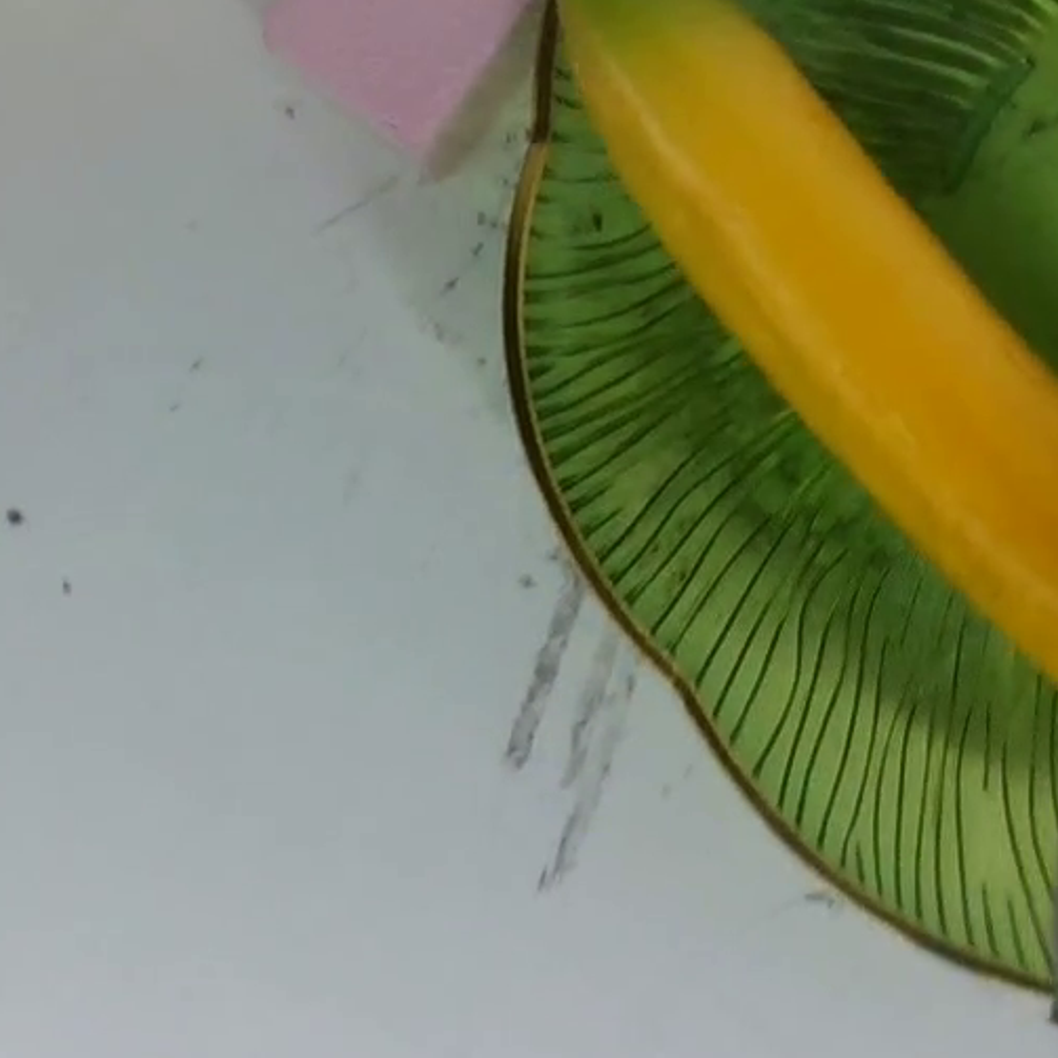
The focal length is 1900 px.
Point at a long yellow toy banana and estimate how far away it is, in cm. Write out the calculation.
Pixel: (1014, 489)
Edge pixels: (864, 484), (1014, 334)
Size in pixels = sqrt((1014 - 864)^2 + (484 - 334)^2) = 212 px
Actual size: about 3.1 cm
Distance = focal length * actual size / size in pixels = 1900 * 3.1 / 212 = 27.8 cm
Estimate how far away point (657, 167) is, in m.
0.282
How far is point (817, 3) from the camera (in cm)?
33.1
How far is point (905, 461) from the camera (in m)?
0.275
